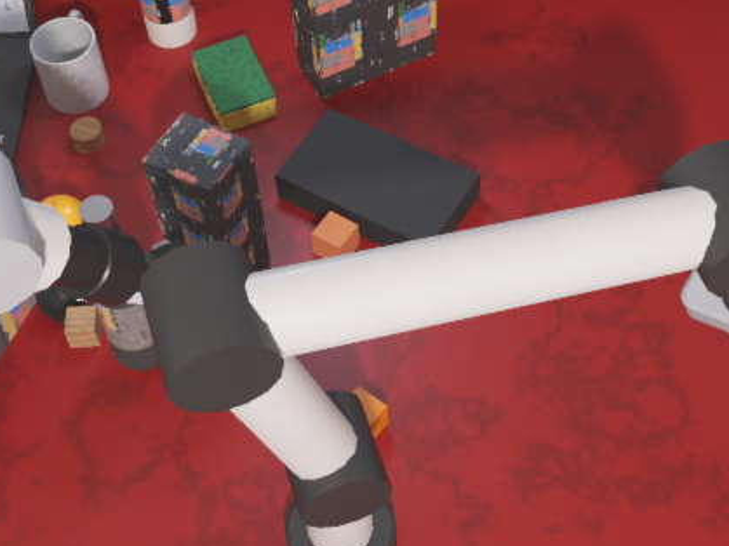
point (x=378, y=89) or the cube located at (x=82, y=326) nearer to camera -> The cube located at (x=82, y=326)
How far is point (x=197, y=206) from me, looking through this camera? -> Roughly 1.18 m
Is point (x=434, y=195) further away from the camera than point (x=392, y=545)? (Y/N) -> Y
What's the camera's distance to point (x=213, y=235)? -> Roughly 1.21 m
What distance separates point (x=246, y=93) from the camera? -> Roughly 1.43 m
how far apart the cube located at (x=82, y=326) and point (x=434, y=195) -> Roughly 0.39 m
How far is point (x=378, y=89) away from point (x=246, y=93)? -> Roughly 0.16 m
